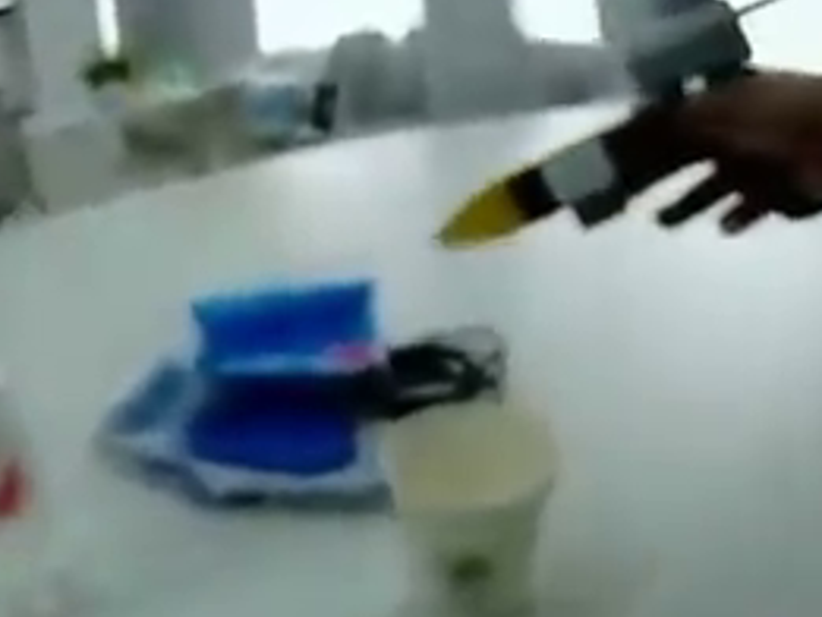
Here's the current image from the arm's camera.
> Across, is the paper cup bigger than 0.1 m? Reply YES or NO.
NO
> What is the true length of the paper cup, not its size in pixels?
0.088 m
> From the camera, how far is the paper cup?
0.276 m
